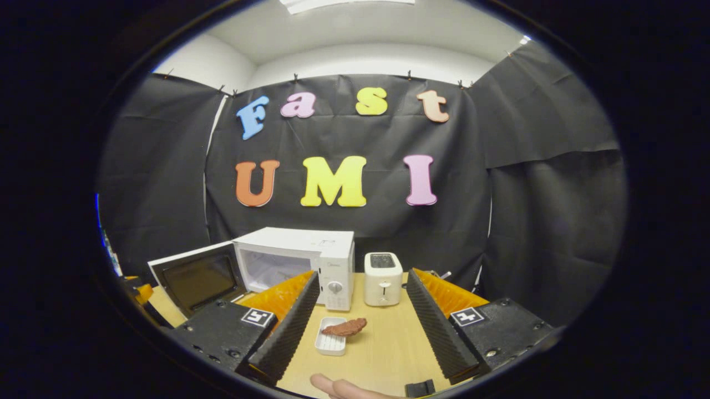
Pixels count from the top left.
Which of pixel (327, 249) and pixel (306, 104) is at the greater distance from the camera? Pixel (306, 104) is the farther one.
Which is closest to the camera between pixel (340, 308) and pixel (475, 90)? Pixel (340, 308) is closer to the camera.
Between pixel (422, 158) and pixel (475, 90), how far is it? Round it. Around 31 inches.
which is deeper pixel (243, 180) or pixel (284, 235) Pixel (243, 180) sits farther back.
How far are pixel (327, 249) and pixel (340, 308) from each other? Round it. Estimated: 9 inches.
What is the depth value of pixel (422, 158)? Round it. 35 inches, roughly.
Give the 3D distance separating pixel (243, 180) and pixel (306, 104). Round it. About 26 inches.
